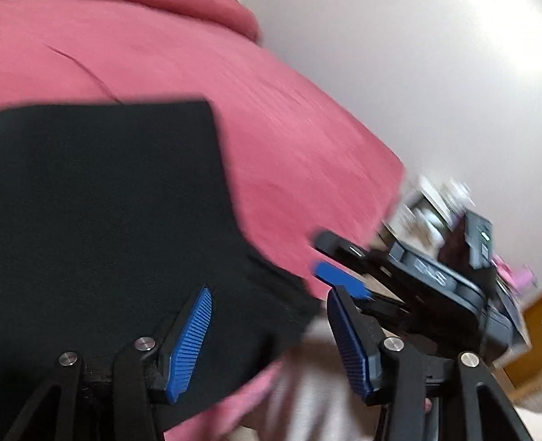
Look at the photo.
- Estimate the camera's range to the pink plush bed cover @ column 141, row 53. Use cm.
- around 40 centimeters
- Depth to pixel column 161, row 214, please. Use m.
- around 0.21 meters
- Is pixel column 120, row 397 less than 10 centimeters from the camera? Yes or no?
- yes
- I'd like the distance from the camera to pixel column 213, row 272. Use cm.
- around 21 centimeters
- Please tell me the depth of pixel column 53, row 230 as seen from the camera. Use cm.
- around 14 centimeters
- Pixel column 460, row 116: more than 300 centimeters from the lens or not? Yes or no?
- no
